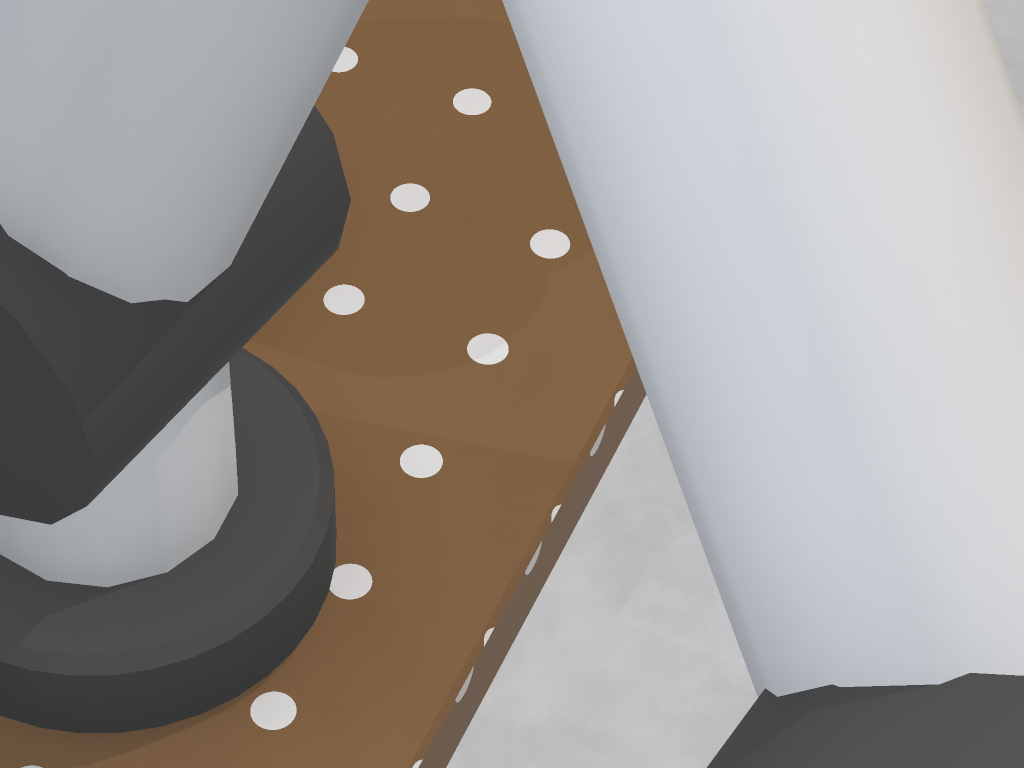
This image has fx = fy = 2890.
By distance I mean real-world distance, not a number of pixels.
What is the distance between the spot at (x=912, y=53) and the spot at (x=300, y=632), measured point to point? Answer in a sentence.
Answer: I get 39.1 cm.
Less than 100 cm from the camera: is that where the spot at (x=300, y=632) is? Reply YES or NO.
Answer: YES
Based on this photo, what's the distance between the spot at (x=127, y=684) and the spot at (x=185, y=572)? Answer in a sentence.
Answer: It comes to 3.5 cm.
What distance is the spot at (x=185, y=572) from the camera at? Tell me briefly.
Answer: Close to 78.0 cm.
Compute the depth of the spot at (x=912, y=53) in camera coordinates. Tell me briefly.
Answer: Looks like 44.8 cm.
